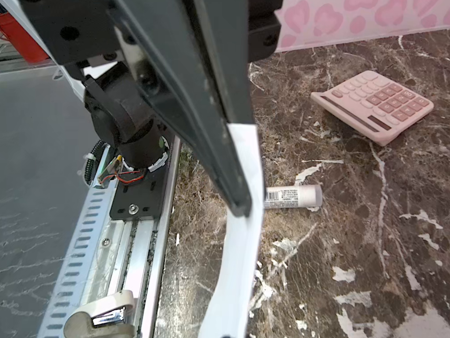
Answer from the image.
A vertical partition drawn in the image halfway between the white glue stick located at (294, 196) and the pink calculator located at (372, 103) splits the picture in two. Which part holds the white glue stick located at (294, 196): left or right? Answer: left
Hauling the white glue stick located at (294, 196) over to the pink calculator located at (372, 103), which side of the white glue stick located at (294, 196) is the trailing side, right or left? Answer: left
